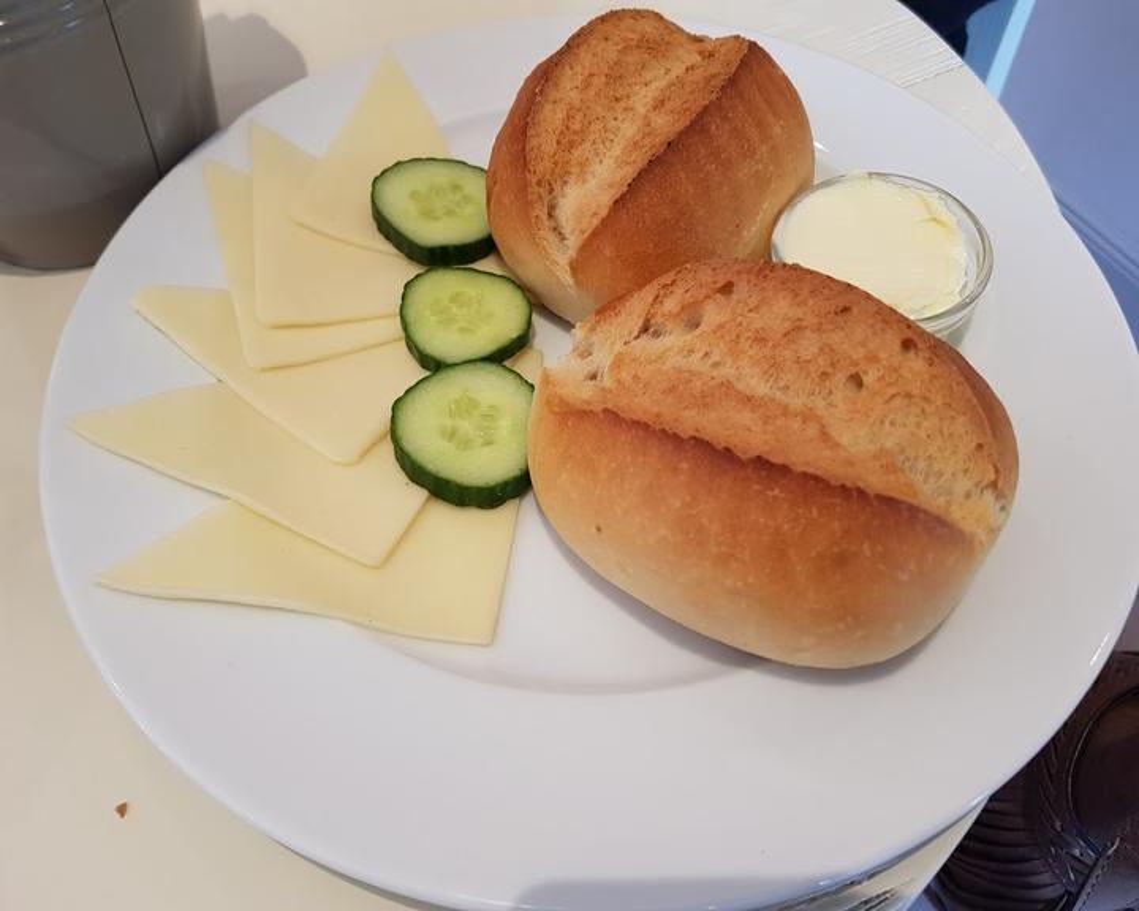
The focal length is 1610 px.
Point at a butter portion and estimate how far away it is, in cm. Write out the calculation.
Position in the image: (880, 242)
Edge pixels: (788, 212), (964, 271)
Apparent size = sqrt((964 - 788)^2 + (271 - 212)^2) = 186 px
True size: about 5.1 cm
Depth = focal length * true size / apparent size = 1610 * 5.1 / 186 = 44.1 cm
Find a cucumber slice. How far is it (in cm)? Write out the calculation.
Position in the image: (465, 434)
Edge pixels: (453, 367), (480, 506)
Apparent size = sqrt((480 - 453)^2 + (506 - 367)^2) = 142 px
True size: about 3.6 cm
Depth = focal length * true size / apparent size = 1610 * 3.6 / 142 = 40.8 cm
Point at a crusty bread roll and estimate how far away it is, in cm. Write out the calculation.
Position in the image: (772, 461)
Edge pixels: (540, 389), (995, 532)
Apparent size = sqrt((995 - 540)^2 + (532 - 389)^2) = 477 px
True size: about 11.0 cm
Depth = focal length * true size / apparent size = 1610 * 11.0 / 477 = 37.1 cm
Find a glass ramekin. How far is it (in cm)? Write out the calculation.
Position in the image: (970, 241)
Edge pixels: (815, 184), (986, 287)
Apparent size = sqrt((986 - 815)^2 + (287 - 184)^2) = 200 px
True size: about 5.4 cm
Depth = focal length * true size / apparent size = 1610 * 5.4 / 200 = 43.5 cm
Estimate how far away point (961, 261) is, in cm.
43.9
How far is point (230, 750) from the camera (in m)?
0.36
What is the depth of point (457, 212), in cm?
46.2
